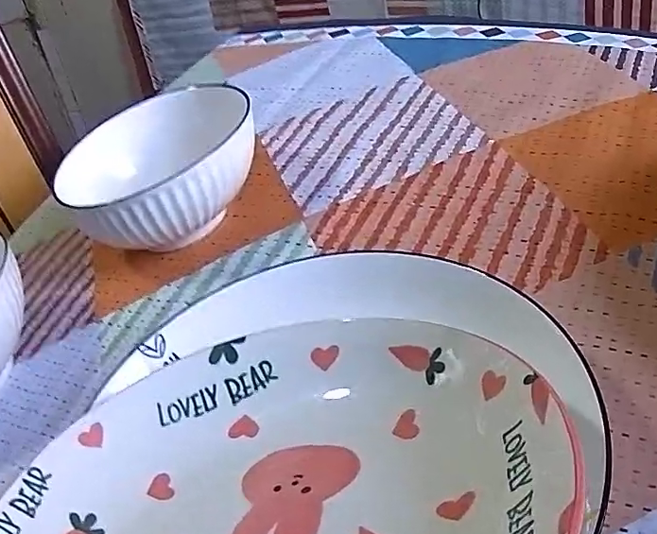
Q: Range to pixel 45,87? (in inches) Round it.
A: 78
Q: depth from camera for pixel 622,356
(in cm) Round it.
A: 27
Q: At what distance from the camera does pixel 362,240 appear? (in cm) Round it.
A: 37
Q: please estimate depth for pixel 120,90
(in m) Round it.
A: 1.84
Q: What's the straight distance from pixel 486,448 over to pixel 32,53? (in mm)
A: 2090
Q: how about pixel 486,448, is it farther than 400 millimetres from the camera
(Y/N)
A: N
